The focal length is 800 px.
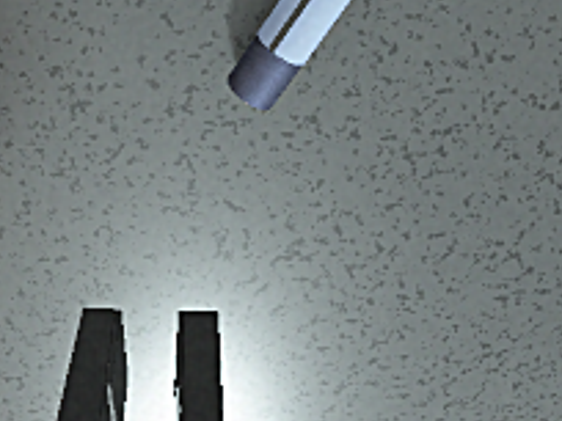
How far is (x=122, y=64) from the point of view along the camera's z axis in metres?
0.209

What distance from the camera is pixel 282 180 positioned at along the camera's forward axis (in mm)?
236

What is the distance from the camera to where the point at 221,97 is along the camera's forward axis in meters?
0.218

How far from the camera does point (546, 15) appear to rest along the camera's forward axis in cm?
20.9

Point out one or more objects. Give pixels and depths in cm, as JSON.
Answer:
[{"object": "battery", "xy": [301, 17], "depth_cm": 19.0}]
